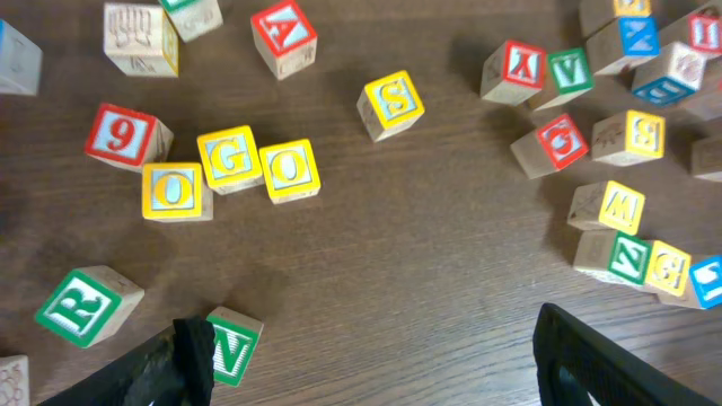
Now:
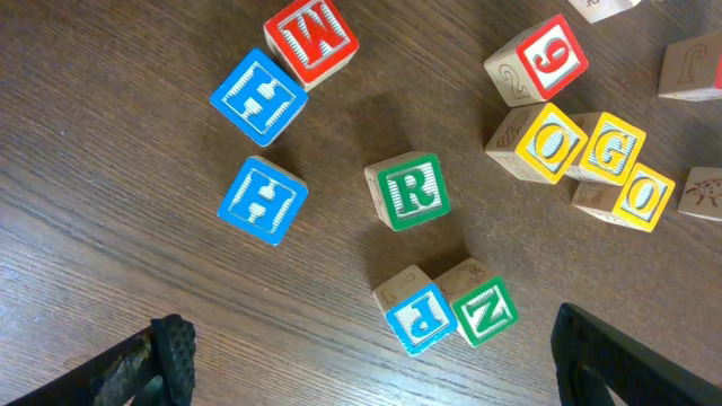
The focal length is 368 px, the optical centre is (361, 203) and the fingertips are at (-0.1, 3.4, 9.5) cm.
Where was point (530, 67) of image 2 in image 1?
[108, 153]
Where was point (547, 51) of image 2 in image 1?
[113, 133]
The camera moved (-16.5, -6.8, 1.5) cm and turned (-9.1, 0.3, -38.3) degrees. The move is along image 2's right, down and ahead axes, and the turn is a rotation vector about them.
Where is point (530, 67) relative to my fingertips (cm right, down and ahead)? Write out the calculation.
Match in image 1: (108, 153)
Lens distortion: small
Corrected for the turn = (108, 153) rotated by (9.1, -0.3, 38.3) degrees = (199, -65)
Shift in x = 199 - 530 = -331 px
Pixels from centre = 199 - 361 = -162 px
Depth = (focal length * move right - pixels from centre * move ahead) / shift = (368 * (-16.5) - (-162) * 1.5) / (-331) = (-6072 - (-243)) / (-331) = -5829 / (-331) = 17.6 cm
Right of the camera: about 8.2 cm
Down from the camera: about -6.6 cm
Offset = (right, down, depth) - fingertips = (8.2, -6.6, 17.6) - (-0.1, 3.4, 9.5) = (8.3, -10.0, 8.1) cm
Between the fingers? no
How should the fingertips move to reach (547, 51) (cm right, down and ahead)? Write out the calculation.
Match in image 1: (113, 133)
Lens distortion: small
Corrected for the turn = (113, 133) rotated by (9.1, -0.3, 38.3) degrees = (215, -81)
Shift in x = 215 - 547 = -332 px
Pixels from centre = 215 - 361 = -146 px
Depth = (focal length * move right - pixels from centre * move ahead) / shift = (368 * (-16.5) - (-146) * 1.5) / (-332) = (-6072 - (-219)) / (-332) = -5853 / (-332) = 17.6 cm
Right of the camera: about 9.0 cm
Down from the camera: about -7.4 cm
Offset = (right, down, depth) - fingertips = (9.0, -7.4, 17.6) - (-0.1, 3.4, 9.5) = (9.1, -10.8, 8.1) cm
Between the fingers? no
